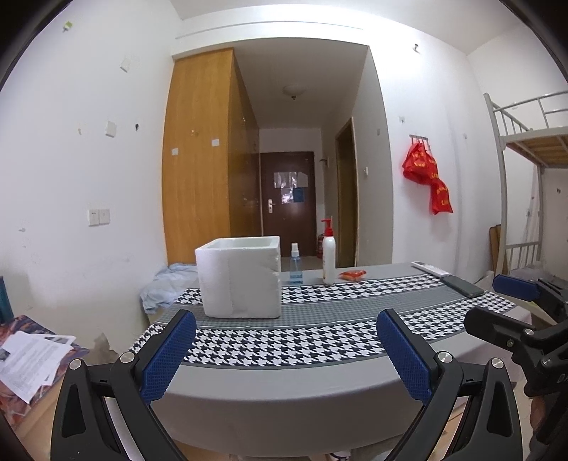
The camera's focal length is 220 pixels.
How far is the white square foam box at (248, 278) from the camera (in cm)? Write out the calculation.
Real size ≈ 17.9 cm
Edge pixels: (198, 280), (280, 277)
Size in the image = √((280 - 198)² + (280 - 277)²) = 82 px
Depth = focal length × real size / size in the image = 220 × 17.9 / 82 = 48.0 cm
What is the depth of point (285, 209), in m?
4.12
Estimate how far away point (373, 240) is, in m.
1.98
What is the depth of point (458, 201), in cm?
152.5
